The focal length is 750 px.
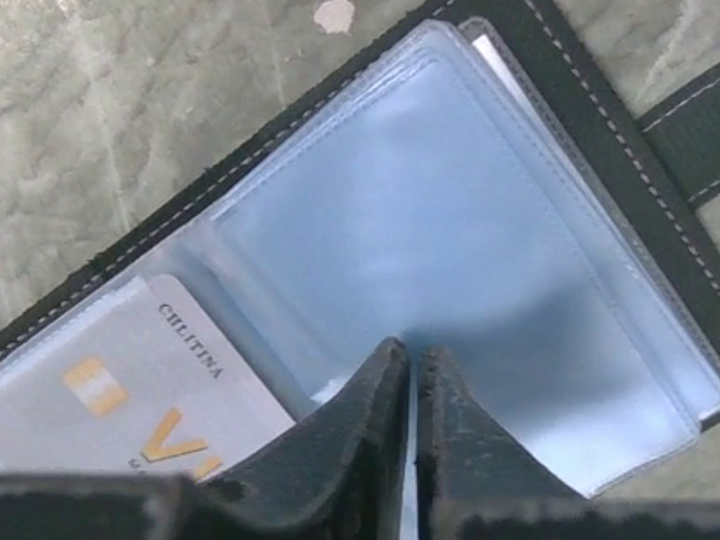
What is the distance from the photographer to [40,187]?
0.155 metres

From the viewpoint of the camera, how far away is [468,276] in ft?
0.467

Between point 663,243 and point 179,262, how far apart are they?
9.4cm

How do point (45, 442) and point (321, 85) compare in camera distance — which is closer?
point (321, 85)

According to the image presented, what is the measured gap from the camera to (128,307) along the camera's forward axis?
151mm

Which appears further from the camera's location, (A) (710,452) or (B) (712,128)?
(A) (710,452)

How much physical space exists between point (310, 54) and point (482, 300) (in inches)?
2.23

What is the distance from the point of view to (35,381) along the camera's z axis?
6.20 inches

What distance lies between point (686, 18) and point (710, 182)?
0.032 metres

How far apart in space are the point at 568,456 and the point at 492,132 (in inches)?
2.70

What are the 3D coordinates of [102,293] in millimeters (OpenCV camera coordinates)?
(-50, 5, 152)

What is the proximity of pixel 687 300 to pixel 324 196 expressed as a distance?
74mm

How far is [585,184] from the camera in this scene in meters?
0.137

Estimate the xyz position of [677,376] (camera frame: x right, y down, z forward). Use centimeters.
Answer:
(6.4, 2.2, 14.5)

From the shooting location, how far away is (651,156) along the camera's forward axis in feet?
0.450

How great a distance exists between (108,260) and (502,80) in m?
0.085

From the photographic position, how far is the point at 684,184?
0.139 metres

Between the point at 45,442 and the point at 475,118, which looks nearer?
the point at 475,118

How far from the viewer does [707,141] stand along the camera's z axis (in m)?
0.136

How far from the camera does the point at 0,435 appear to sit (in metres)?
0.161

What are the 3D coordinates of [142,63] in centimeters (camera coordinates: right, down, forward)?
(-4.0, -3.9, 14.5)
